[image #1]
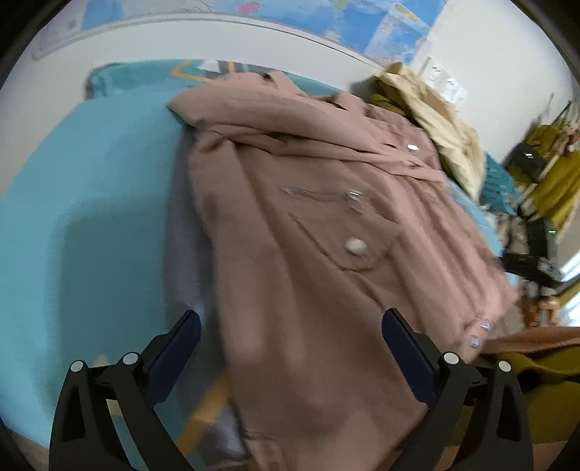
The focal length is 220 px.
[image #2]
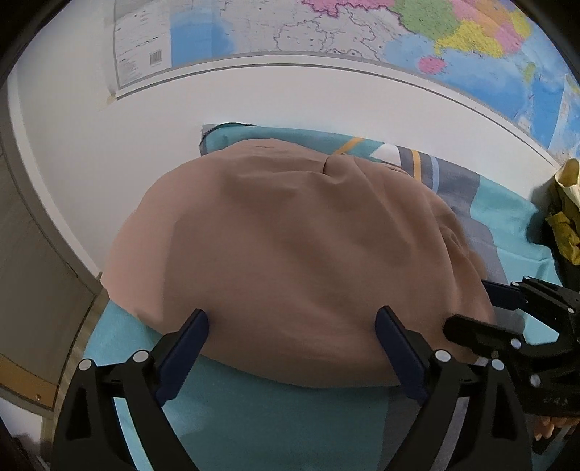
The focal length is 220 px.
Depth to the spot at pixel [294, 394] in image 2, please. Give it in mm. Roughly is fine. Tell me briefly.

Estimated at 112mm.

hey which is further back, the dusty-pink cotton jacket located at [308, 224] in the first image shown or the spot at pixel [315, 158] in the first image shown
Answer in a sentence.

The spot at pixel [315, 158] in the first image shown is the farther one.

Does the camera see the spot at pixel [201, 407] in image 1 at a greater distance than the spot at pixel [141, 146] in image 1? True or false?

false

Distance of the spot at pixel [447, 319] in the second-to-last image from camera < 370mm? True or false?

true

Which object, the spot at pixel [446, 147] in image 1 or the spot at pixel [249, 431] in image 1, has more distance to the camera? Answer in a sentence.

The more distant is the spot at pixel [446, 147] in image 1.

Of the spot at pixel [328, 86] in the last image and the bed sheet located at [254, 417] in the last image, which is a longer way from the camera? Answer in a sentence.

I think the spot at pixel [328, 86] in the last image.

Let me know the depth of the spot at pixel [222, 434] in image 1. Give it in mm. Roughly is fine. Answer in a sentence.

It's about 81mm away.

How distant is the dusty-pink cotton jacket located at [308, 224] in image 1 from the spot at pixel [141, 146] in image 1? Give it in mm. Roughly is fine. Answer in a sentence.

That's roughly 185mm.

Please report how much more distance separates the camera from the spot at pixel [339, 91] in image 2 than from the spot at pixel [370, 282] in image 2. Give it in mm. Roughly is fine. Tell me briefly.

By about 94mm.

